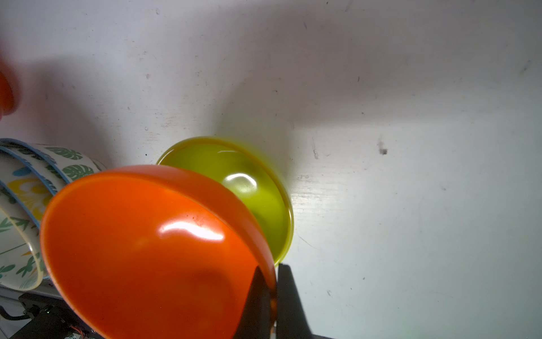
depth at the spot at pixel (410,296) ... 0.195 m.
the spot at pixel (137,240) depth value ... 0.109 m.
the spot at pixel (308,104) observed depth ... 0.153 m.
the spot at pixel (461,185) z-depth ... 0.150 m.
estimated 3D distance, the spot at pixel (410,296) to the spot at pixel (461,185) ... 0.119 m.
